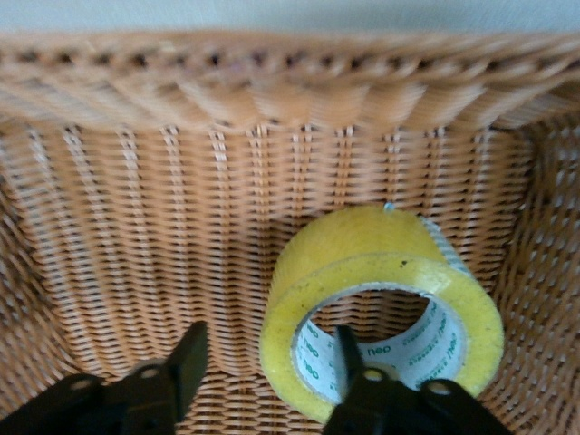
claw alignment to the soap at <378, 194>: not in this picture
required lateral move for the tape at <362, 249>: right
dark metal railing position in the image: not visible
